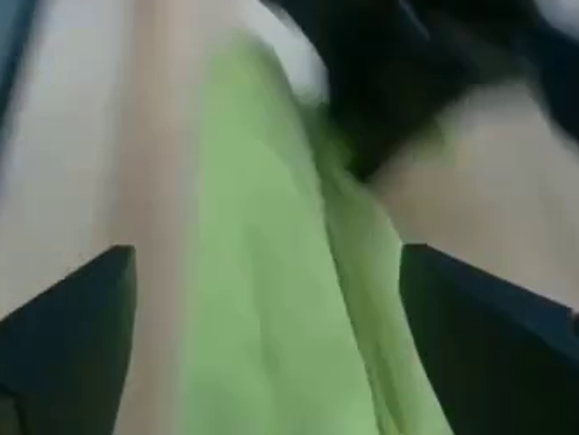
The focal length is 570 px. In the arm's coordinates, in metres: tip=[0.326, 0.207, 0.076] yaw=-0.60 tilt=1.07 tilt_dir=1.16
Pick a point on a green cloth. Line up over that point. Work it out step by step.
Green cloth: at (311, 409)
Where the gripper would land: (352, 397)
Error right in the picture: about -0.013 m
Error up in the picture: about -0.003 m
Picture right, in the arm's axes = (cos(yaw), sin(yaw)) = (cos(-0.60), sin(-0.60)) = (0.825, -0.565)
Picture up, in the arm's axes = (-sin(yaw), cos(yaw)) = (0.565, 0.825)
Move = error right * picture right + error up * picture up = -0.013 * (0.825, -0.565) + (-0.003) * (0.565, 0.825) = (-0.012, 0.005) m
Target = tip + move = (0.326, 0.207) + (-0.012, 0.005) = (0.314, 0.212) m
Distance to move = sqrt((-0.012)^2 + 0.005^2) = 0.013 m
Already lined up (within 0.02 m)? 0.013 < 0.02, so yes
